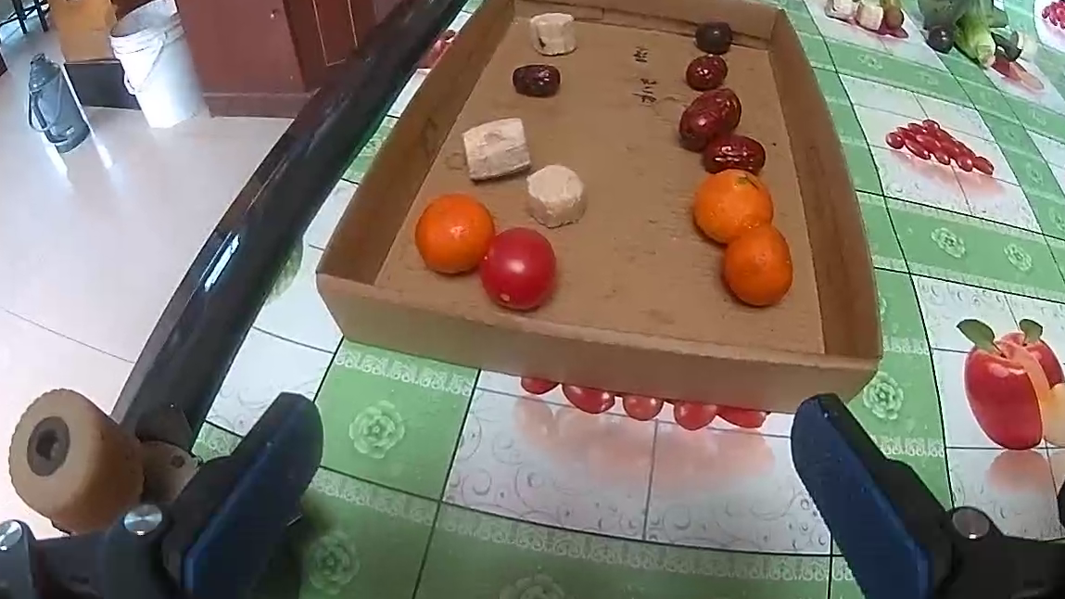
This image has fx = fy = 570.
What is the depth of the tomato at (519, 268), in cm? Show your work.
Real size ≈ 2.9 cm
Opposite edges: (487, 252), (555, 287)
Size in the image = sqrt((555 - 487)^2 + (287 - 252)^2) = 76 px
Depth = focal length * real size / size in the image = 570 * 2.9 / 76 = 21.8 cm
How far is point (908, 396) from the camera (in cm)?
19.8
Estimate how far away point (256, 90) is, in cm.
150.3
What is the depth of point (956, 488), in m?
0.17
